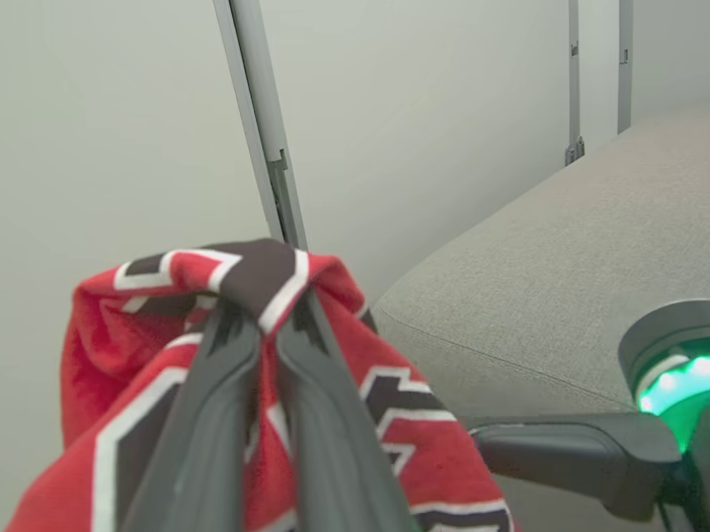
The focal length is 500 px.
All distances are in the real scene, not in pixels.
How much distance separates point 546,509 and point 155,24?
0.688 m

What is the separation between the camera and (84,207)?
560 mm

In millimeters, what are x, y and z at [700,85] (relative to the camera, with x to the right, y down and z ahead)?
(841, -445, 1297)

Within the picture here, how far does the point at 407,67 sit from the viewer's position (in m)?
0.950

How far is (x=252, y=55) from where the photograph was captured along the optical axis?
2.304ft

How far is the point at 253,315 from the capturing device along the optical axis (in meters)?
0.083

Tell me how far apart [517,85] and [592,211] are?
695 mm

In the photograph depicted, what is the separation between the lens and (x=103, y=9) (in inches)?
20.93

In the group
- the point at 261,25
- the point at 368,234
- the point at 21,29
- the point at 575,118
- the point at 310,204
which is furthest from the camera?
the point at 575,118

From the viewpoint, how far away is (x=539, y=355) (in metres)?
0.486

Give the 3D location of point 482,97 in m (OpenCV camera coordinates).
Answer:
(0.288, -0.385, 1.161)

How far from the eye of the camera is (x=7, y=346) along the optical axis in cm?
52.3

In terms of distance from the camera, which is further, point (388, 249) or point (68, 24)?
point (388, 249)

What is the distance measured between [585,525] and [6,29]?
74.1 cm

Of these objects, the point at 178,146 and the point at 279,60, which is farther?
the point at 279,60

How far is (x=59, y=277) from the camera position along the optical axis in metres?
0.553

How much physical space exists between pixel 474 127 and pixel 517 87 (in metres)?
0.202

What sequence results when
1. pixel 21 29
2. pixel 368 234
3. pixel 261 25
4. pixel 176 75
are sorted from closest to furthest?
pixel 21 29 → pixel 176 75 → pixel 261 25 → pixel 368 234

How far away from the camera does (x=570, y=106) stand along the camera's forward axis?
1513mm

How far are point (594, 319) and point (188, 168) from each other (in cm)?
51.2

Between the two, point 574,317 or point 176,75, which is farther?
point 176,75

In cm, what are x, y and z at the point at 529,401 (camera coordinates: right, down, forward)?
(15.5, 12.2, 47.6)

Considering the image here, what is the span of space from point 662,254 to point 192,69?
1.959 feet
